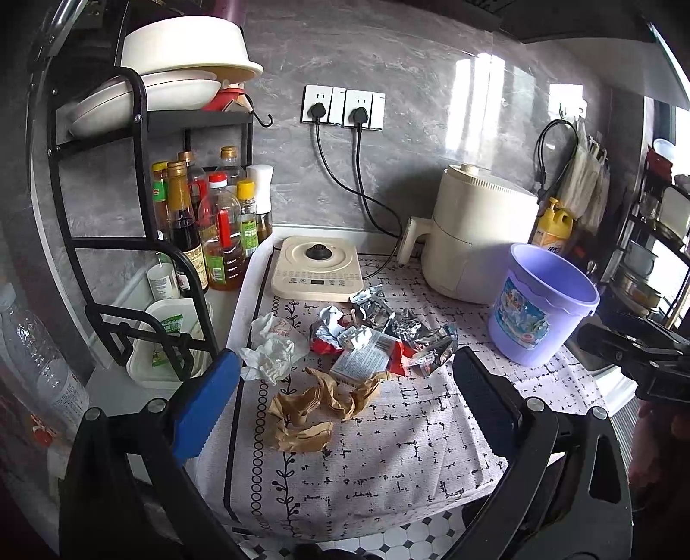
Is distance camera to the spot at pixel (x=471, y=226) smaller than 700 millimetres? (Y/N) Y
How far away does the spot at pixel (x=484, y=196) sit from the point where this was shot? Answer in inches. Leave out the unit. 16.0
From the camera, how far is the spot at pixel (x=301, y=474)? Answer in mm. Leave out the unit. 226
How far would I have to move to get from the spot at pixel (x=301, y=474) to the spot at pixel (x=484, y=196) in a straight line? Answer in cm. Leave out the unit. 49.6
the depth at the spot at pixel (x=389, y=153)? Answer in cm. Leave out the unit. 56.4
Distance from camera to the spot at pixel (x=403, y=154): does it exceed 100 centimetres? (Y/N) N
